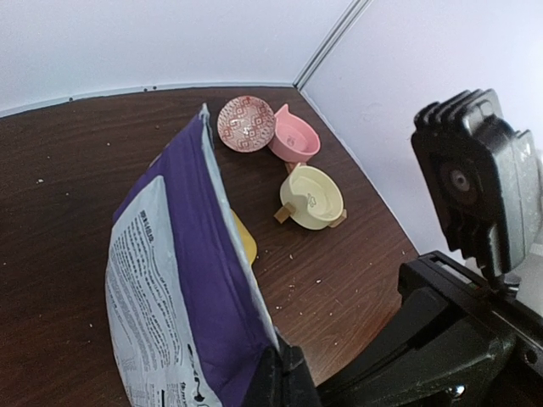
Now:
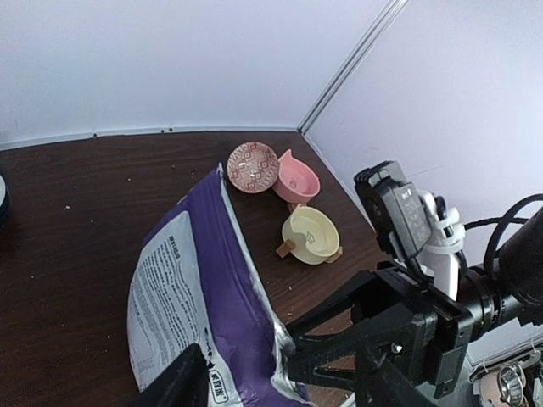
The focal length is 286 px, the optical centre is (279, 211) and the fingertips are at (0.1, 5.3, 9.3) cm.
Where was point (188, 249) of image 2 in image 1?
[163, 230]
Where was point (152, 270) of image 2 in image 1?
[123, 256]
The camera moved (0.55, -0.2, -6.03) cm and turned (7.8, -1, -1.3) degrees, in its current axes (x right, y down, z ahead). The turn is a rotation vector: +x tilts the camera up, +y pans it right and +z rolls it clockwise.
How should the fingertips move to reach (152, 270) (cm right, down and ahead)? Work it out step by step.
In image 1: (123, 256)
Lens distortion: too large to triangulate
Depth by eye ≈ 22.2 cm
Right of the camera ≈ -10.7 cm
Down from the camera ≈ 5.0 cm
From the fingertips = (right, down, depth) - fingertips = (-10.7, 5.0, 22.2) - (0.1, 5.3, 9.3) = (-10.8, -0.3, 12.9) cm
If I closed now, would that point be between the fingertips? no
